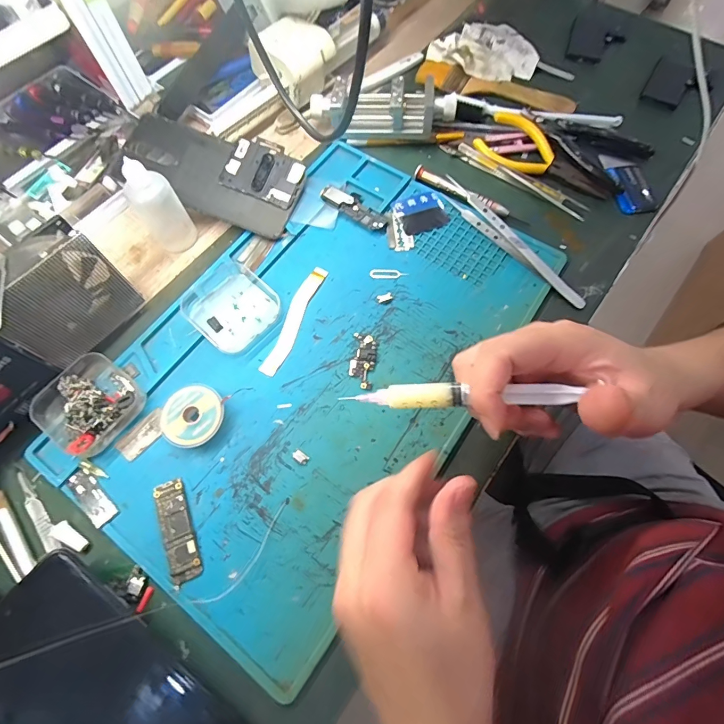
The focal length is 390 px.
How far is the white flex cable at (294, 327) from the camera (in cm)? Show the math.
Edge pixels: (320, 267), (267, 376)
Actual span ≈ 9.8 cm
Apparent span = sqrt((320 - 267)^2 + (376 - 267)^2) = 121 px
Depth = focal length * actual span / apparent span = 390 * 9.8 / 121 = 31.6 cm
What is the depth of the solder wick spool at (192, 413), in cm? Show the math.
Edge pixels: (160, 416), (224, 416)
Actual span ≈ 4.7 cm
Apparent span = 224 - 160 = 64 px
Depth = focal length * actual span / apparent span = 390 * 4.7 / 64 = 28.6 cm
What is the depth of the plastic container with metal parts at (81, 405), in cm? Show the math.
Edge pixels: (121, 369), (51, 440)
Actual span ≈ 7.2 cm
Apparent span = sqrt((121 - 51)^2 + (440 - 369)^2) = 100 px
Depth = focal length * actual span / apparent span = 390 * 7.2 / 100 = 28.1 cm
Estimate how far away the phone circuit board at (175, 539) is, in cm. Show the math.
Edge pixels: (166, 482), (190, 581)
Actual span ≈ 6.8 cm
Apparent span = sqrt((190 - 166)^2 + (581 - 482)^2) = 102 px
Depth = focal length * actual span / apparent span = 390 * 6.8 / 102 = 26.0 cm
